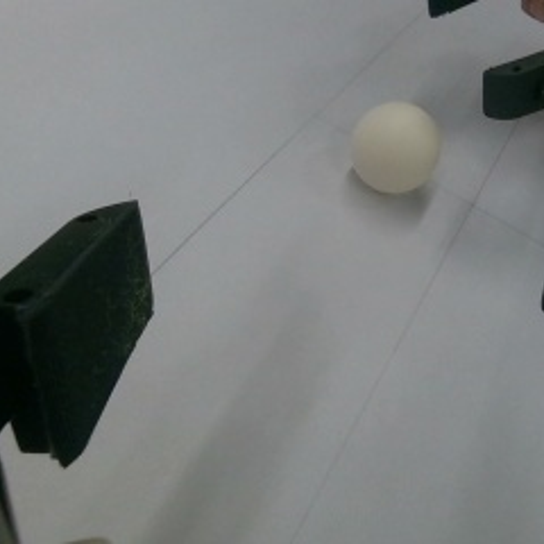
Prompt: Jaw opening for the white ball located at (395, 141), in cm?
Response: 3.7

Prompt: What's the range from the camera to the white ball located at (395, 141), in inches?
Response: 8.1

